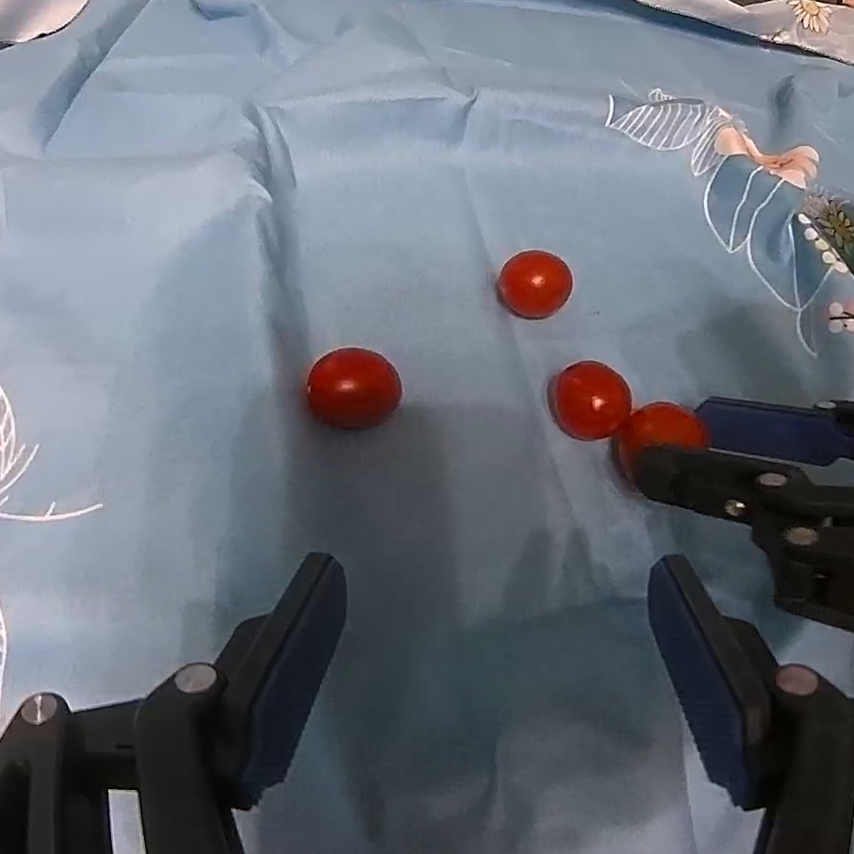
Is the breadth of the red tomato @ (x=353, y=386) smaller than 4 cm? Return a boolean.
True
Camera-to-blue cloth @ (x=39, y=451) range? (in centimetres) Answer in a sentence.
The range from the camera to the blue cloth @ (x=39, y=451) is 14.6 cm.
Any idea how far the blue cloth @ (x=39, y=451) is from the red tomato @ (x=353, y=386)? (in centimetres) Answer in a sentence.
In the real scene, the blue cloth @ (x=39, y=451) and the red tomato @ (x=353, y=386) are separated by 11.3 cm, point to point.
